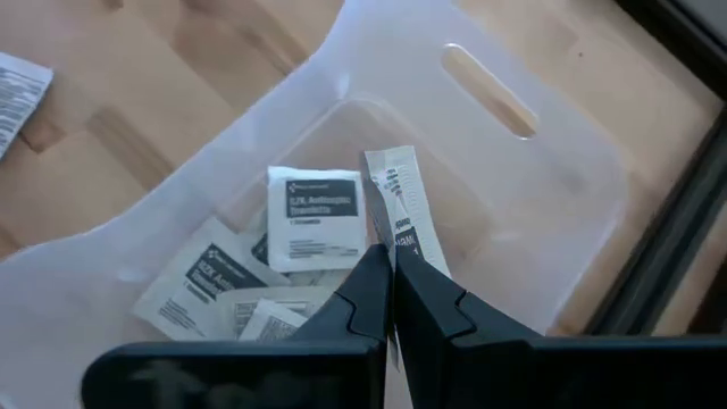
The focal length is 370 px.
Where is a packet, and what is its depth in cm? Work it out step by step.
Position in the image: (316, 209)
Edge pixels: (316, 170), (316, 269)
Span in the image = 269 - 170 = 99 px
Physical span ≈ 5.1 cm
Depth = focal length * physical span / span in the image = 370 * 5.1 / 99 = 19.1 cm
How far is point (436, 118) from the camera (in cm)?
22.9
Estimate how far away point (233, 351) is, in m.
0.034
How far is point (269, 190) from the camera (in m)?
0.188
